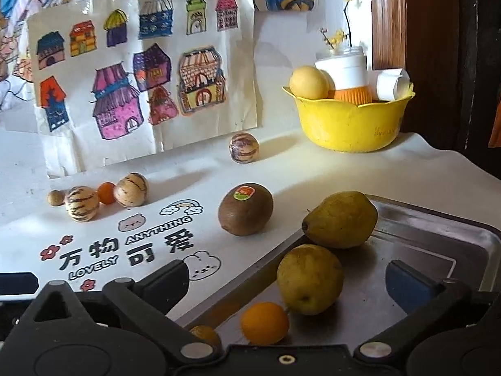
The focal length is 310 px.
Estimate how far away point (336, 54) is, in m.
0.431
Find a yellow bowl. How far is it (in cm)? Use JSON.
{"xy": [339, 125], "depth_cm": 43.0}
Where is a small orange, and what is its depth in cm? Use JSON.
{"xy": [264, 323], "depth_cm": 19.5}
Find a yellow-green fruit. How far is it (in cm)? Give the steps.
Pixel: (343, 221)
Edges: (322, 201), (362, 244)
Size in the image = sqrt((362 - 322)**2 + (244 - 201)**2) = 59 px
True size ~ 5.5 cm
Depth = focal length * true size / size in the image = 310 * 5.5 / 59 = 28.9 cm
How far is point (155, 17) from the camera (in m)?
0.369
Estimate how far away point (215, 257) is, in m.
0.297
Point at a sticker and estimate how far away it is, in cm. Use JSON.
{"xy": [243, 192], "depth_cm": 30.9}
